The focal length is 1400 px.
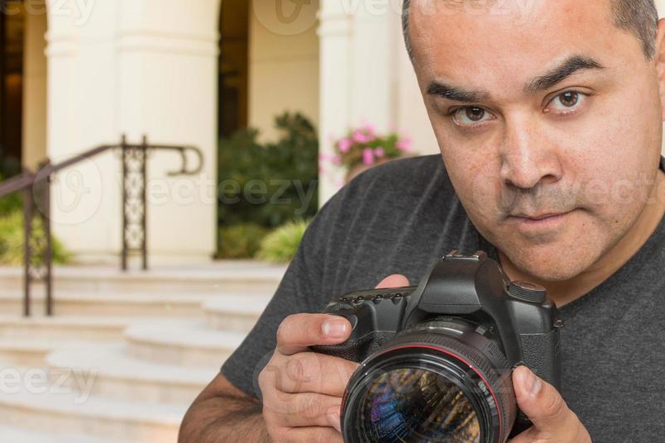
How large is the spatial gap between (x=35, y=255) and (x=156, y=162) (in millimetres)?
1528

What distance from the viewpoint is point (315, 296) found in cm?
200

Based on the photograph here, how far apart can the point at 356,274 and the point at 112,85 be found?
1195cm

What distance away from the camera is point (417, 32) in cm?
168

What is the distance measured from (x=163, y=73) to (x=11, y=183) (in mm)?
3365

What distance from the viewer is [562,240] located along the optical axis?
5.46 feet

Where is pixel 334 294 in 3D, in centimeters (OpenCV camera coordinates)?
(0, 10, 196)

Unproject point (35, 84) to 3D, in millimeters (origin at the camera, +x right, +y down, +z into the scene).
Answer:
(-3869, -1786, 18275)

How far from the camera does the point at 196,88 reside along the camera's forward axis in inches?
538

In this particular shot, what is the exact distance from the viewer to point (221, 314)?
27.6 feet

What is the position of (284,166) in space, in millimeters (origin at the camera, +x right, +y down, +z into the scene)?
(-508, -578, 14706)

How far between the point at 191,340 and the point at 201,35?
248 inches

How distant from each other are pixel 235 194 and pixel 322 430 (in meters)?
13.0

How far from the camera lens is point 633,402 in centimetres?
169

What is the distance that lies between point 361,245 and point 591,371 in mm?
393

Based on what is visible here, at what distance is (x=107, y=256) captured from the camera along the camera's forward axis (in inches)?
530

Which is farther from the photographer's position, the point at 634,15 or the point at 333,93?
the point at 333,93

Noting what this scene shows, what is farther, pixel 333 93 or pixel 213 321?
pixel 333 93

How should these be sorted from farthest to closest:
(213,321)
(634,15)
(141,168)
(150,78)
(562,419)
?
1. (150,78)
2. (141,168)
3. (213,321)
4. (634,15)
5. (562,419)

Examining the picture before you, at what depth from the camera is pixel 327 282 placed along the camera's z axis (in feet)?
6.49

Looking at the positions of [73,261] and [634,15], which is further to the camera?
[73,261]

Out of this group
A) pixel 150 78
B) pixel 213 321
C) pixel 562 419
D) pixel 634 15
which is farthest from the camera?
pixel 150 78

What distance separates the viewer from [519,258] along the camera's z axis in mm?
1699
